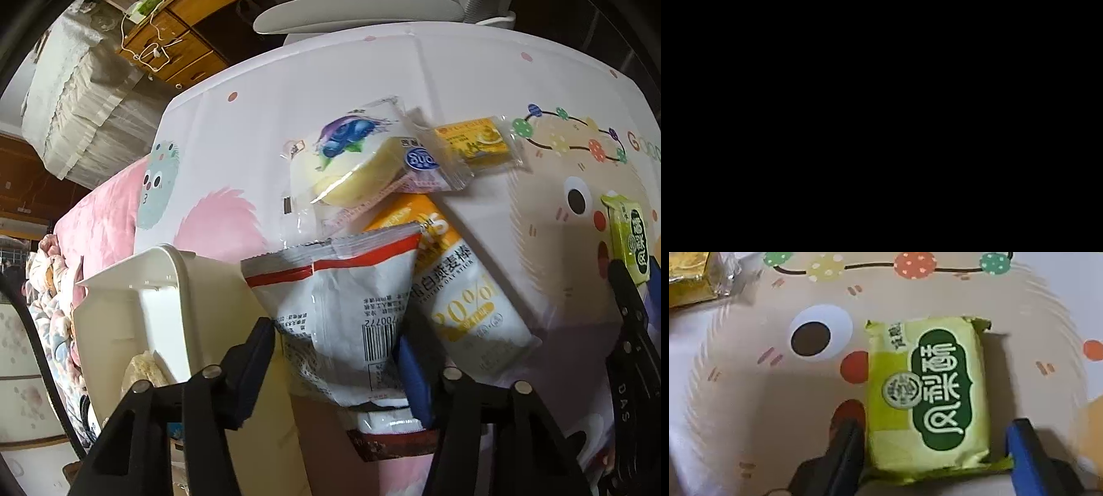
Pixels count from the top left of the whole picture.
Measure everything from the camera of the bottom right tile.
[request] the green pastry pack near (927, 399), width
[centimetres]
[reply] ~4.0 cm.
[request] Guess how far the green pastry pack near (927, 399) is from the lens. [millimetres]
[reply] ~120 mm.
